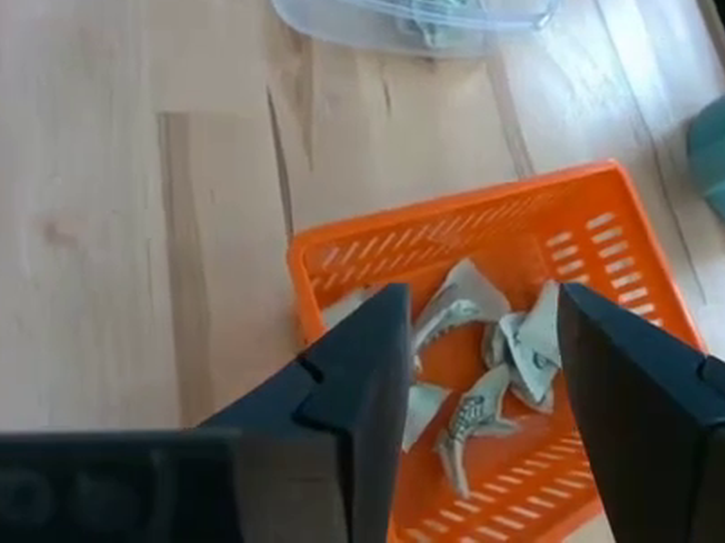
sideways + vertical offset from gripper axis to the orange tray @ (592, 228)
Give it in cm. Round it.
Right: 6 cm; down: 4 cm

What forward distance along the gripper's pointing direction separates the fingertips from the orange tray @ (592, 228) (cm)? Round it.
15 cm

